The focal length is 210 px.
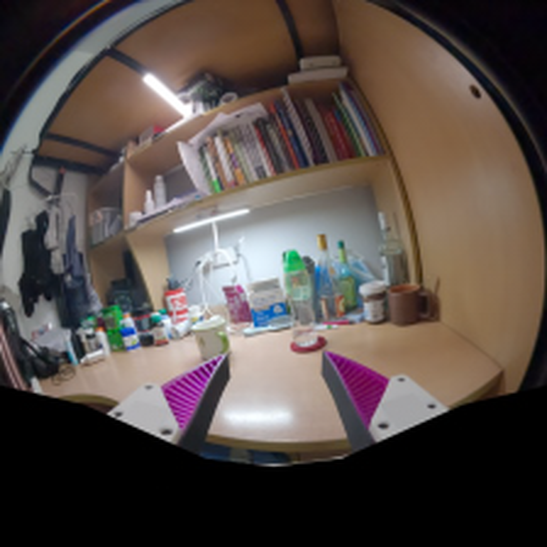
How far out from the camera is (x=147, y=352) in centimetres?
60.8

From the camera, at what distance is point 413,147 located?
0.36 meters

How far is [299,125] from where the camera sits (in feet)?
1.74

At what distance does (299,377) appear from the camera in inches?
14.50

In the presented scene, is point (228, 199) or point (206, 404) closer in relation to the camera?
point (206, 404)

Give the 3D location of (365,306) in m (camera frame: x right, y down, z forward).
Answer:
(0.256, 0.095, 0.555)

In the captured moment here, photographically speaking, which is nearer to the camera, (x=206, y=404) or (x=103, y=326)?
(x=206, y=404)

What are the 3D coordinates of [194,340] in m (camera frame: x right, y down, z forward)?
(-0.286, 0.245, 0.707)

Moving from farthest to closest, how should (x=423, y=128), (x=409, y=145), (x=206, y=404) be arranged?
1. (x=409, y=145)
2. (x=423, y=128)
3. (x=206, y=404)

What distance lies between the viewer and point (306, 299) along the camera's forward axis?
1.586 ft

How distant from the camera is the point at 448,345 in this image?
0.29 metres

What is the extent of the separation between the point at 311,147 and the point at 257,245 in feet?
1.78

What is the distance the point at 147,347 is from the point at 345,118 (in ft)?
3.50

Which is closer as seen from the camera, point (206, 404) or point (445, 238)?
point (206, 404)

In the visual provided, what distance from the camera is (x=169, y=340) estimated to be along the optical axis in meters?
0.72

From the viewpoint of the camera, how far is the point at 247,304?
0.79 m

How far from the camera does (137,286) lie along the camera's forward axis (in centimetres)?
91.1

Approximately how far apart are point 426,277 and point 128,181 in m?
1.17

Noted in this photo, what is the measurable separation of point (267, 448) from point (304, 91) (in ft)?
3.08

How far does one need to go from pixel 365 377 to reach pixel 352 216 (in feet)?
2.91

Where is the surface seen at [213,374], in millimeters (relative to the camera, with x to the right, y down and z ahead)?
(-37, 63, 118)

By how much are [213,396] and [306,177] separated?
1.983 ft

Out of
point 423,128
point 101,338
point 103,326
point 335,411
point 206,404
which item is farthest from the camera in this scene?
point 103,326
